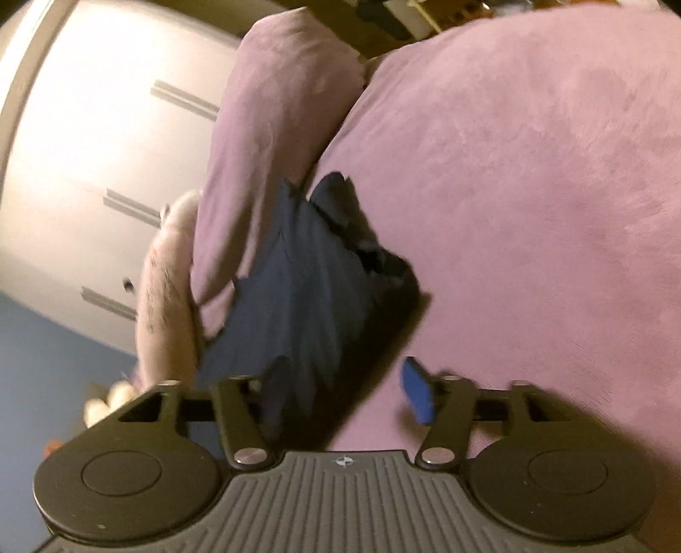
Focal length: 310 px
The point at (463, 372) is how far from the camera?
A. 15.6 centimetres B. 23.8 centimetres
A.
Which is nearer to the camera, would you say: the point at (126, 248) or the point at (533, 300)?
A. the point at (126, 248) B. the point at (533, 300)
B.
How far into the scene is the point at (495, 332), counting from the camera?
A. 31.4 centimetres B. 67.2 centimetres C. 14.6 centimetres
C.
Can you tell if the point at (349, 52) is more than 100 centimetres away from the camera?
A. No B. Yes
A.
